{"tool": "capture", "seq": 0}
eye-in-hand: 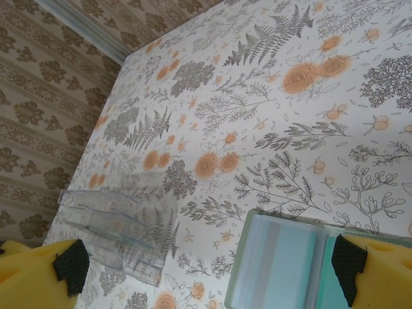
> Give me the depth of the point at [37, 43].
0.702 m, roughly.
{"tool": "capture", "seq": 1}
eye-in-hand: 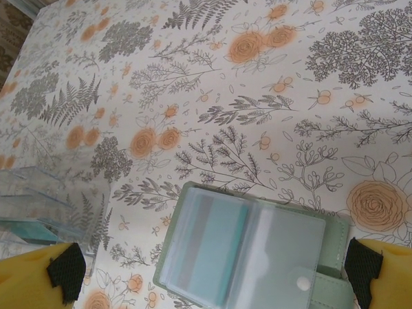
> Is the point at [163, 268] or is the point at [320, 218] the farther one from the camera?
The point at [163, 268] is the more distant one.
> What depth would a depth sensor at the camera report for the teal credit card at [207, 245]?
The camera is 0.242 m from the teal credit card at [207, 245].
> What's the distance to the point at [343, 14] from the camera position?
0.269 m.
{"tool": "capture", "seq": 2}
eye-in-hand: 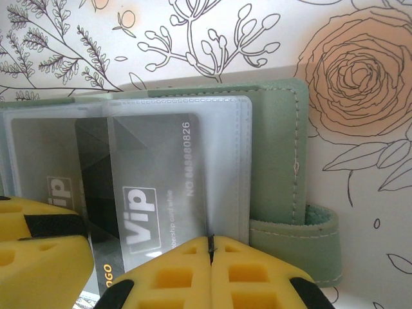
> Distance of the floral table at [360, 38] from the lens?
Around 0.075 m.
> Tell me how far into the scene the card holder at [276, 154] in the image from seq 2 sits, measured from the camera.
About 0.082 m.
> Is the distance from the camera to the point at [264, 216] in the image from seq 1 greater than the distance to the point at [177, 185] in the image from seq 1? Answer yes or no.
No
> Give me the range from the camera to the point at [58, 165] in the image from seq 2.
0.115 m from the camera.
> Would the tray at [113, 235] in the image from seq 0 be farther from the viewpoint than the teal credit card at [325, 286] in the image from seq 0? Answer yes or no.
Yes
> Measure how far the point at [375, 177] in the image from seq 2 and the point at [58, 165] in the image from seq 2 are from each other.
It comes to 0.127 m.
